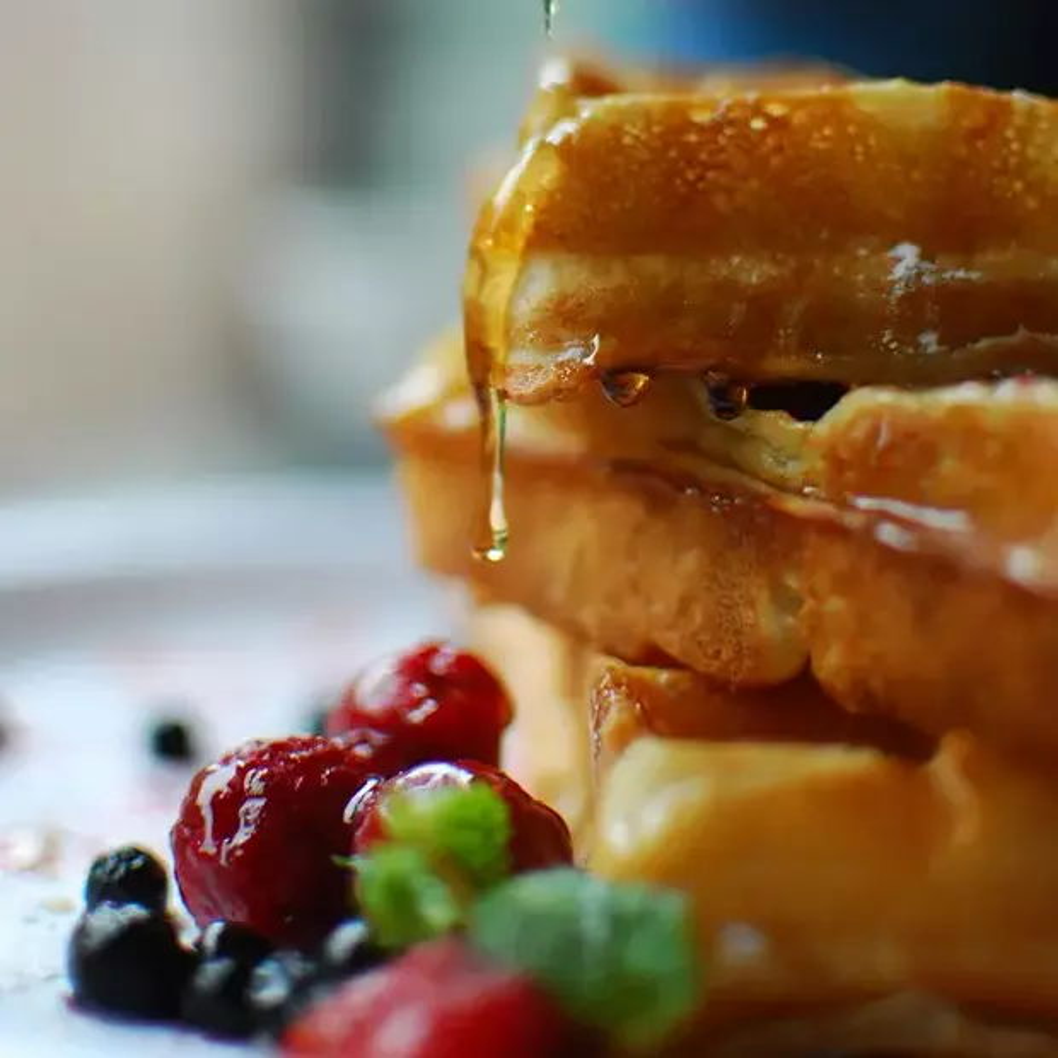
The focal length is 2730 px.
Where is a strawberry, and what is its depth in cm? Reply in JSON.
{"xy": [434, 1011], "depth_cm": 24.9}
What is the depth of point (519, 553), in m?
0.346
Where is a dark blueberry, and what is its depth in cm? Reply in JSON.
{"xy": [127, 963], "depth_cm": 29.5}
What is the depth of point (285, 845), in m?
0.305
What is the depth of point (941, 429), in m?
0.278
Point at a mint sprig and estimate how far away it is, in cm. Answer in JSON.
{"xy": [596, 949], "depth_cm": 25.3}
